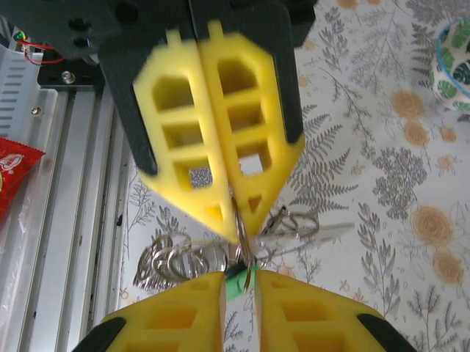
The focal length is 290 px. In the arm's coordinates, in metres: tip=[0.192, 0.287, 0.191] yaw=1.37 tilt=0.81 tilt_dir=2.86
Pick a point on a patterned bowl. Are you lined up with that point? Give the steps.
Patterned bowl: pixel (449, 78)
Where the gripper would land if lowered vertically: (222, 286)
Gap right in the picture ≈ 0.232 m
Gap up in the picture ≈ 0.194 m
Picture right, in the arm's axes = (cos(yaw), sin(yaw)) = (cos(1.37), sin(1.37)) = (0.199, 0.980)
Picture up, in the arm's axes = (-sin(yaw), cos(yaw)) = (-0.980, 0.199)
Move = gap right × picture right + gap up × picture up = 0.232 × (0.199, 0.980) + 0.194 × (-0.980, 0.199) = (-0.144, 0.266) m
New position = tip + move = (0.192, 0.287) + (-0.144, 0.266) = (0.048, 0.553) m
Distance to move = √((-0.144)² + 0.266²) = 0.302 m
Lined up (within 0.02 m)? 0.302 ≥ 0.02, so no
